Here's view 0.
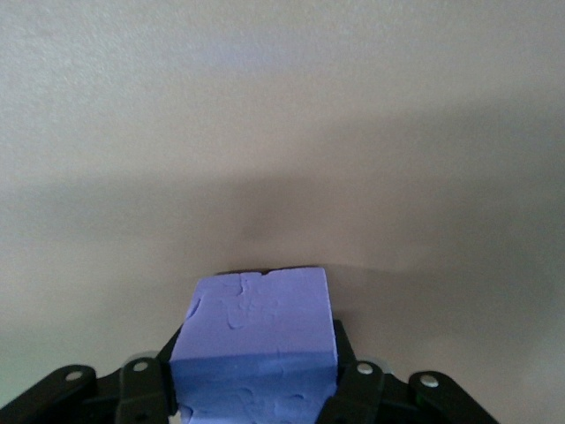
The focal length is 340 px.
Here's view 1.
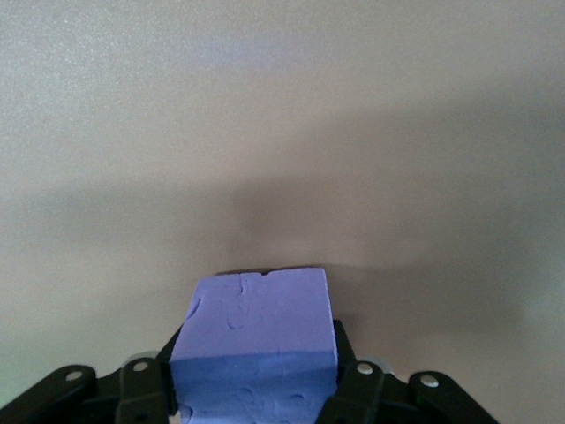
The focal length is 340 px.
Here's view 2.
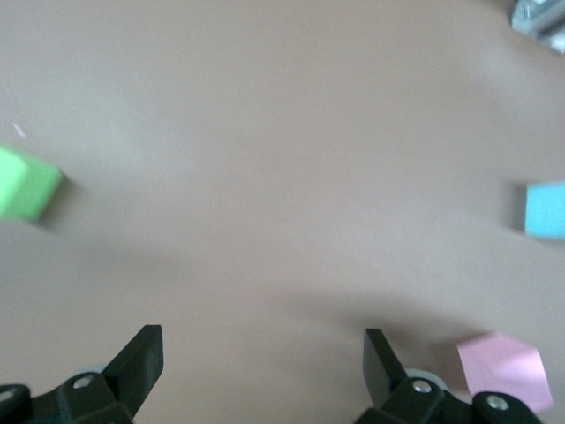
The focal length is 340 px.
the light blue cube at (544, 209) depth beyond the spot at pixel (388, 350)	29.4 centimetres
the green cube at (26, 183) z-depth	33.1 centimetres
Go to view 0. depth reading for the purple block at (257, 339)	12.0 centimetres
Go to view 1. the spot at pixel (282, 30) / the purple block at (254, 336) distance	11.5 centimetres
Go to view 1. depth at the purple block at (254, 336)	12.1 centimetres
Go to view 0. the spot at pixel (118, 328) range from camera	18.1 centimetres
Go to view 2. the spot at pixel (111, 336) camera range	37.9 centimetres
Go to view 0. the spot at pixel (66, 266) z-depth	17.0 centimetres
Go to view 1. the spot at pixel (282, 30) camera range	13.1 centimetres
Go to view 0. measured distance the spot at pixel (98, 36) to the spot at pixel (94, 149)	4.6 centimetres
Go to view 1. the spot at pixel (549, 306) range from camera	17.2 centimetres
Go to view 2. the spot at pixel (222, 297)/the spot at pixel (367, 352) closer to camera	The spot at pixel (367, 352)
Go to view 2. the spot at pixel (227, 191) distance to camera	39.6 centimetres
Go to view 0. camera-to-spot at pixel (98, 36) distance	13.3 centimetres
